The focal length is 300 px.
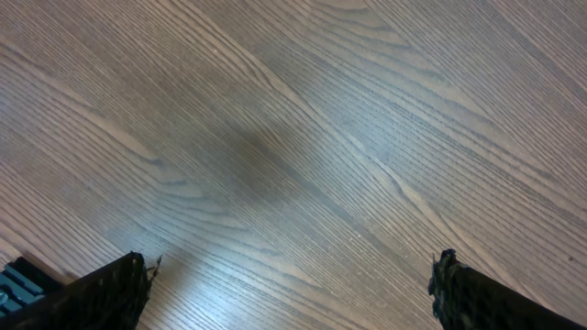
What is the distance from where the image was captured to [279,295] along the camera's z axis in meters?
0.371

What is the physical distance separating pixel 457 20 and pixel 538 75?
0.117 m

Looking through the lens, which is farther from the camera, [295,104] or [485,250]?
[485,250]

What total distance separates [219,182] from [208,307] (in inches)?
6.31

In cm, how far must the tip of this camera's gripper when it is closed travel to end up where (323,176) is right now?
26.2

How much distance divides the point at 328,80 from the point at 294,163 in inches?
4.07

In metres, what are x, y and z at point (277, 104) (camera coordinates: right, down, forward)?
(-0.020, -0.070, 0.343)

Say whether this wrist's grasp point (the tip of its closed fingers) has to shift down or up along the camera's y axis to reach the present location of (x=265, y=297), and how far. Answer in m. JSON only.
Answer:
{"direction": "down", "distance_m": 0.131}

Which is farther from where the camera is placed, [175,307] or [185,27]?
[175,307]

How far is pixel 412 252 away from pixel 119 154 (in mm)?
371

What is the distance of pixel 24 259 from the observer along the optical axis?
0.362m

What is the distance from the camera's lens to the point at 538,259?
1.210 feet

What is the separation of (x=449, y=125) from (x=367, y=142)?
0.099 m

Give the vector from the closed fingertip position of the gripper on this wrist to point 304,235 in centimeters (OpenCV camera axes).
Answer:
(1.3, 5.1, 26.7)

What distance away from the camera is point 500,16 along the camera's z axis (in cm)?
33.5

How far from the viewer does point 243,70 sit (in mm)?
338

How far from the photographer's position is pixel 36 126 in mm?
344

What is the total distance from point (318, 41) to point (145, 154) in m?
0.239

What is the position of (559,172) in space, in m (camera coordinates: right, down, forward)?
(0.320, 0.009, 0.356)

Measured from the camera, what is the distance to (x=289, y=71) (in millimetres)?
339

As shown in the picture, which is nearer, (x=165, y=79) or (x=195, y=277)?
(x=165, y=79)

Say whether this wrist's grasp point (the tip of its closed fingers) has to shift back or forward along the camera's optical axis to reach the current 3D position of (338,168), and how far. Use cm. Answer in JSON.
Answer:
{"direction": "forward", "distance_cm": 25.7}

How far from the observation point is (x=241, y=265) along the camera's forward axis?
36.6cm

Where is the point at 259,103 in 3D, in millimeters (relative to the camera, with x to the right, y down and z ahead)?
(-41, -72, 343)

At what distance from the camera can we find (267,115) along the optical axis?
345 mm
